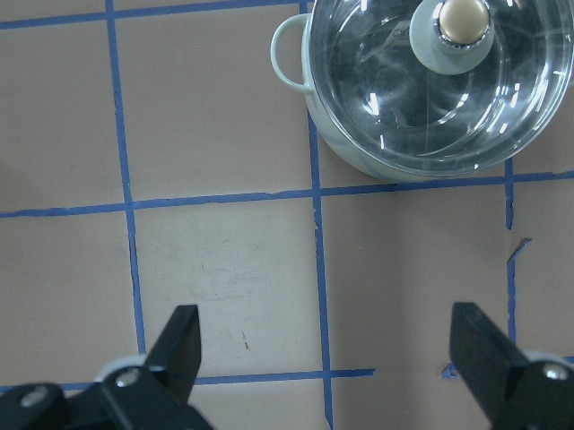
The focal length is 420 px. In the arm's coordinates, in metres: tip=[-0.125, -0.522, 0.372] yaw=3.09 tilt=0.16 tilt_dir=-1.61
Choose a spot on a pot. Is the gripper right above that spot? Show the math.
Pot: at (423, 90)
Going straight down, the gripper lands at: (311, 230)
Error right in the picture ~ 0.120 m
Error up in the picture ~ 0.155 m
Picture right, in the arm's axes = (cos(yaw), sin(yaw)) = (cos(3.09), sin(3.09)) = (-0.999, 0.052)
Picture up, in the arm's axes = (-sin(yaw), cos(yaw)) = (-0.052, -0.999)
Move = error right * picture right + error up * picture up = 0.120 * (-0.999, 0.052) + 0.155 * (-0.052, -0.999) = (-0.128, -0.149) m
Target = tip + move = (-0.125, -0.522) + (-0.128, -0.149) = (-0.253, -0.671) m
Distance to move = sqrt((-0.128)**2 + (-0.149)**2) = 0.196 m
Lined up (within 0.02 m)? 0.196 >= 0.02, so no
